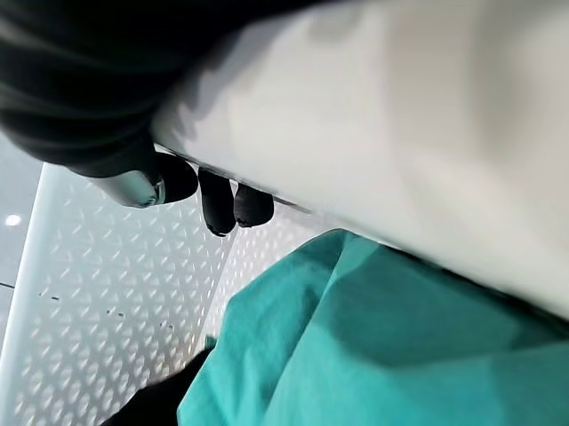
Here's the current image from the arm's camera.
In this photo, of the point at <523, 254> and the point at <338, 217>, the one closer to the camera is the point at <523, 254>.
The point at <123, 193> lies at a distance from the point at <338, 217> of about 6 cm.
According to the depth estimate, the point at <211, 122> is 7 cm from the camera.
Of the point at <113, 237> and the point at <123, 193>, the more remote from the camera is the point at <113, 237>.
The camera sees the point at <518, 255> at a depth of 5 cm.
